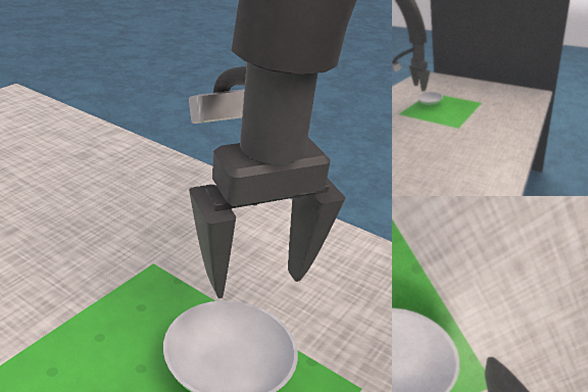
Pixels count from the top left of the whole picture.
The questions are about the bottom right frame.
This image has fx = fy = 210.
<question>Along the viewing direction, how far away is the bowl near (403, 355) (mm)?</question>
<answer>Depth: 182 mm.</answer>
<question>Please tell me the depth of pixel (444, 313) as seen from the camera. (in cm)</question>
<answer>Depth: 18.2 cm.</answer>
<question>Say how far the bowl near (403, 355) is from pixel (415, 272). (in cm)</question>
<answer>Straight line: 7.9 cm.</answer>
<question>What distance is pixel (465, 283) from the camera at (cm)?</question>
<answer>17.8 cm or so.</answer>
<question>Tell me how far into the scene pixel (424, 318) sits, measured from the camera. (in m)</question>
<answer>Pixel (424, 318) sits about 0.149 m away.</answer>
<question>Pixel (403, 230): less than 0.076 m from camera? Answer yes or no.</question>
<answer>no</answer>
